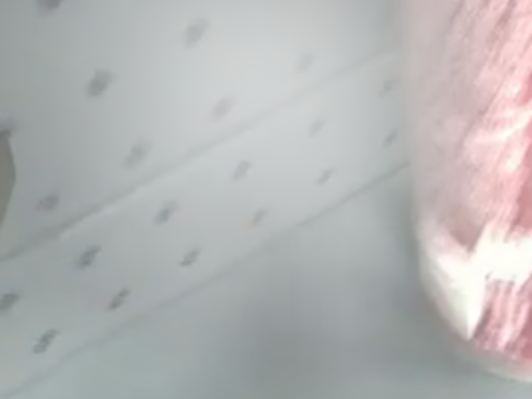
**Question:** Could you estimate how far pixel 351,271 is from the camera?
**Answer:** 0.228 m.

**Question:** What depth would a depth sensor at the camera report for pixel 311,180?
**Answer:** 0.223 m.

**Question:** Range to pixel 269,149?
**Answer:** 0.203 m.

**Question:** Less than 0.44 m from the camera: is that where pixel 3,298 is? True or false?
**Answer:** True.

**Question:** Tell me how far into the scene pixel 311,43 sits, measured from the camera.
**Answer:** 0.184 m.

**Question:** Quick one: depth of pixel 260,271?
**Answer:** 0.231 m.

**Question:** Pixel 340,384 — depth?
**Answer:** 0.208 m.

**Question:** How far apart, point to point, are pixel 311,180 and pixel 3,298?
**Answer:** 0.096 m.

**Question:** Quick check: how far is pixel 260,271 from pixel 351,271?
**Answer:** 0.029 m.

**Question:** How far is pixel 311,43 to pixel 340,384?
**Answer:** 0.096 m.

